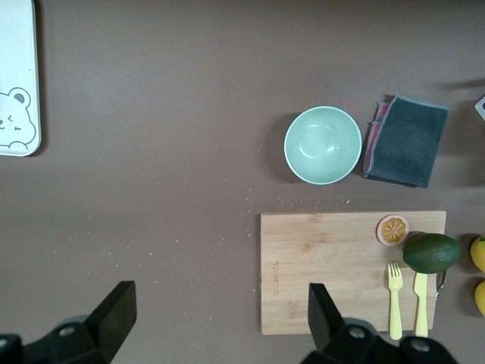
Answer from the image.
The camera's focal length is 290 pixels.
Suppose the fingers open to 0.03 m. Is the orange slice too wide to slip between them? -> Yes
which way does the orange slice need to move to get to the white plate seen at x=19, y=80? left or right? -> Left
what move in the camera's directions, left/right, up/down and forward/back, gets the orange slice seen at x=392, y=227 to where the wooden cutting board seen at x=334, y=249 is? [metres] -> Left: 0.100 m, then down: 0.040 m, then forward: 0.009 m
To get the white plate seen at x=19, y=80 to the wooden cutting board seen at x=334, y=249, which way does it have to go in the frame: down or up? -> Down
